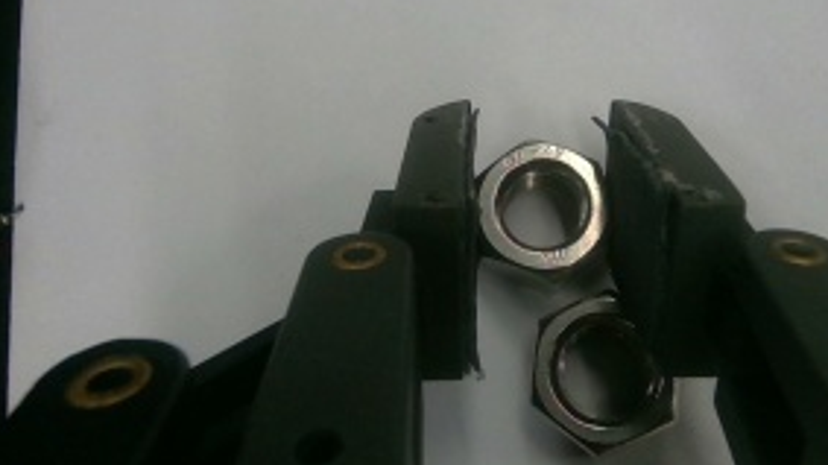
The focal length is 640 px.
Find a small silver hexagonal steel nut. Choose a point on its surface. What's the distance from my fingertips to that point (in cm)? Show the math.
Where the fingertips would meet: pixel (546, 212), depth: about 11.2 cm
Small silver hexagonal steel nut: pixel (624, 416), depth: about 8.6 cm
Forward = object depth - fingertip depth = 8.6 - 11.2 = -2.6 cm
Right of the fingertips: about 0.9 cm
Down from the fingertips: about 2.6 cm
Total distance = sqrt(forward^2 + right^2 + down^2) = sqrt((-2.6)^2 + 0.9^2 + 2.6^2) = 3.8 cm
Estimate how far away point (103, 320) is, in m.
0.115
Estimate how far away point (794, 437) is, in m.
0.062
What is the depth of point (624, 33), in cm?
12.4
